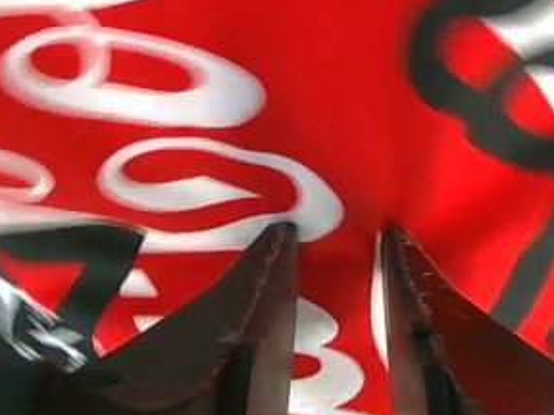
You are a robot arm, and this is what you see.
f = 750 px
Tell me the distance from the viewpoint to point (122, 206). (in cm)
It's roughly 15.2 cm from the lens.
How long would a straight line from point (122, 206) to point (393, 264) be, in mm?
Estimated: 55 mm.
